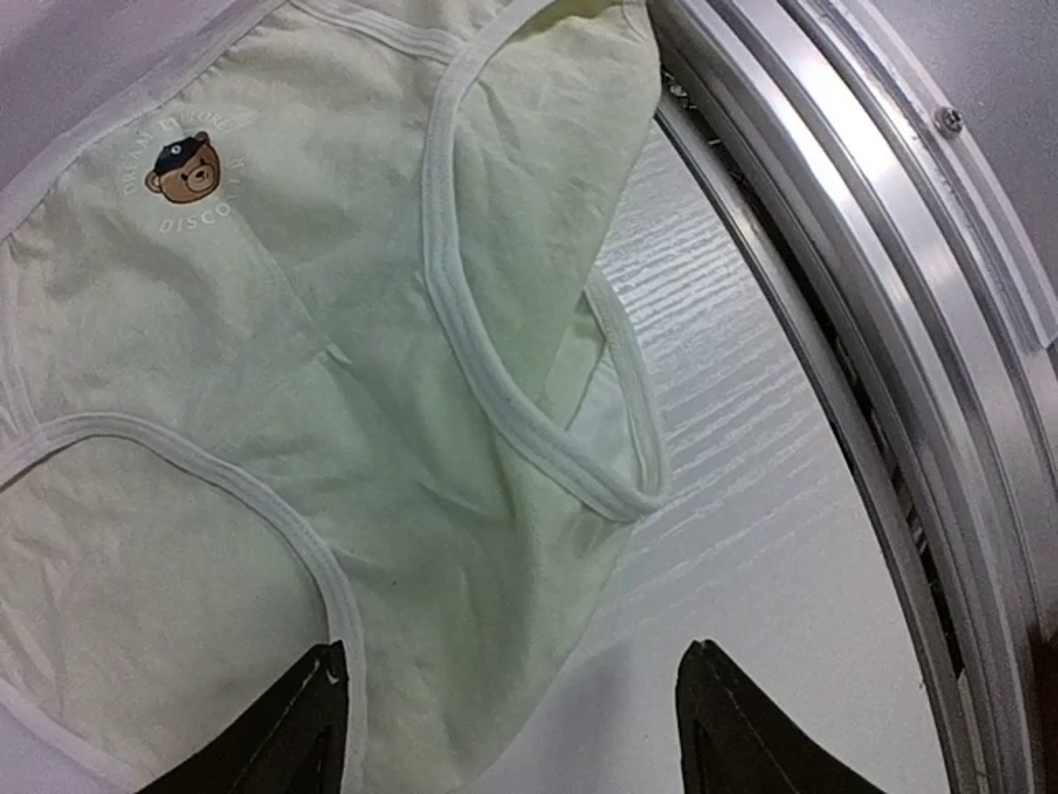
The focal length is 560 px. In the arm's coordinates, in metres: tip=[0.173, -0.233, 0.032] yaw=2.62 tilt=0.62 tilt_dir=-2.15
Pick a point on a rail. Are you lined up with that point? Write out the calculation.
Rail: pixel (858, 250)
Spot straight below the gripper: (507, 641)
Offset right in the image: about 0.101 m
Offset up in the image: about 0.099 m
Image right, in the arm's axes = (cos(yaw), sin(yaw)) = (cos(2.62), sin(2.62)) = (-0.867, 0.498)
Image up, in the arm's axes = (-sin(yaw), cos(yaw)) = (-0.498, -0.867)
Move = offset right * image right + offset up * image up = 0.101 * (-0.867, 0.498) + 0.099 * (-0.498, -0.867) = (-0.137, -0.036) m
Target = tip + move = (0.173, -0.233) + (-0.137, -0.036) = (0.036, -0.269) m
Length of the move = sqrt((-0.137)^2 + (-0.036)^2) = 0.142 m
Lined up (within 0.02 m)? 0.142 >= 0.02, so no
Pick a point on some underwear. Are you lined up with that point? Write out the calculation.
Underwear: pixel (314, 349)
Spot straight below the gripper: (507, 641)
Offset right in the image: about -0.047 m
Offset up in the image: about 0.068 m
Image right, in the arm's axes = (cos(yaw), sin(yaw)) = (cos(2.62), sin(2.62)) = (-0.867, 0.498)
Image up, in the arm's axes = (-sin(yaw), cos(yaw)) = (-0.498, -0.867)
Move = offset right * image right + offset up * image up = -0.047 * (-0.867, 0.498) + 0.068 * (-0.498, -0.867) = (0.007, -0.082) m
Target = tip + move = (0.173, -0.233) + (0.007, -0.082) = (0.180, -0.315) m
Length of the move = sqrt(0.007^2 + (-0.082)^2) = 0.082 m
Lined up (within 0.02 m)? 0.082 >= 0.02, so no
